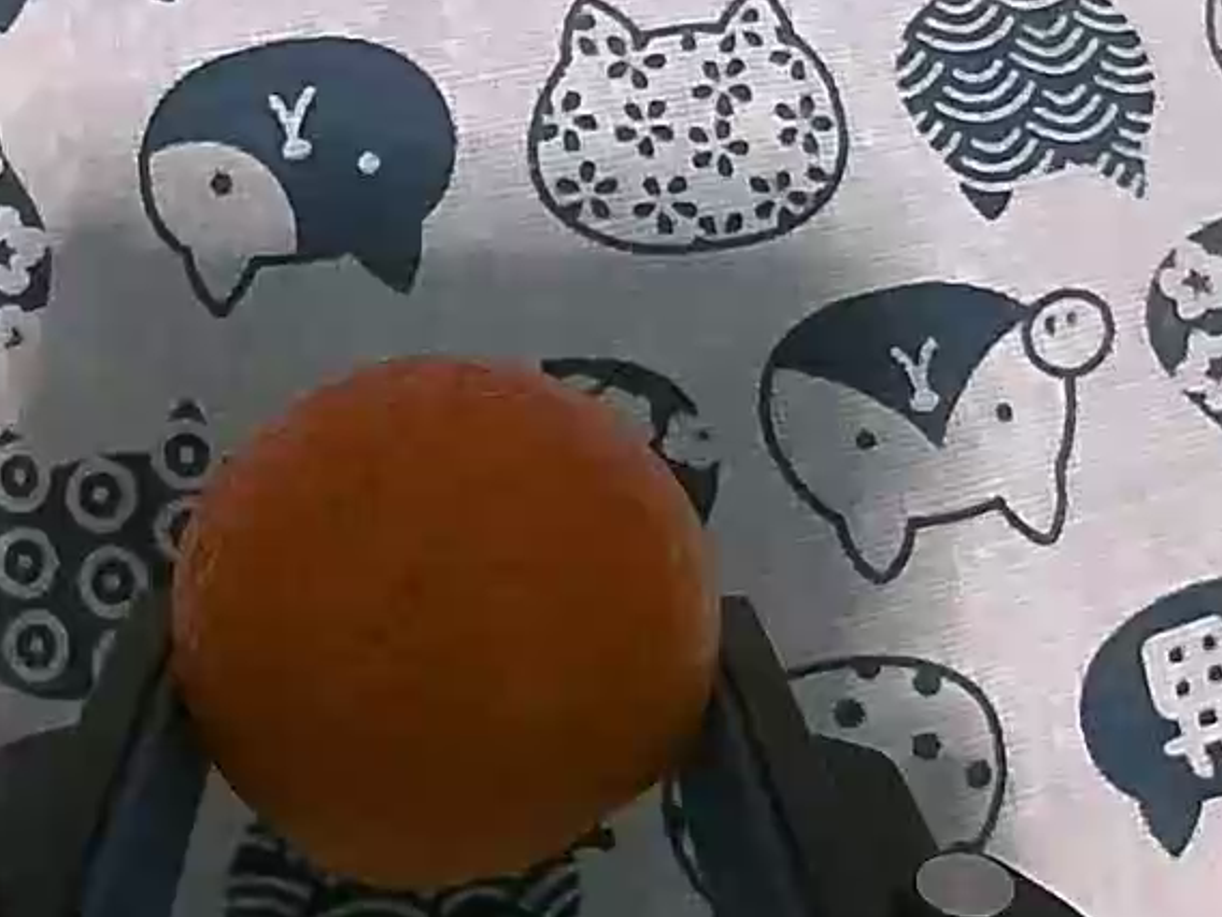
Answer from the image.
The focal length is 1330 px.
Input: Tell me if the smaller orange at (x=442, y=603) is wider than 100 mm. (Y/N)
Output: N.
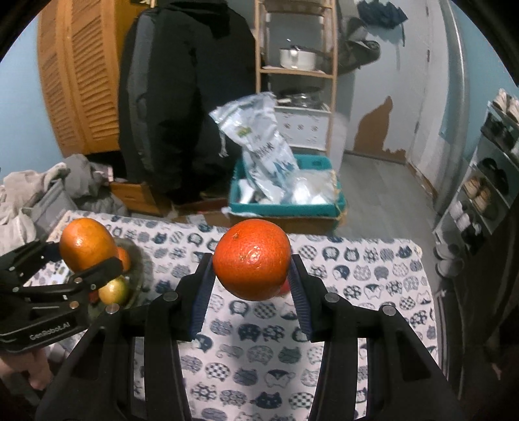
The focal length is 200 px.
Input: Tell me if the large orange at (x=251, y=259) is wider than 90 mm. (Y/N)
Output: N.
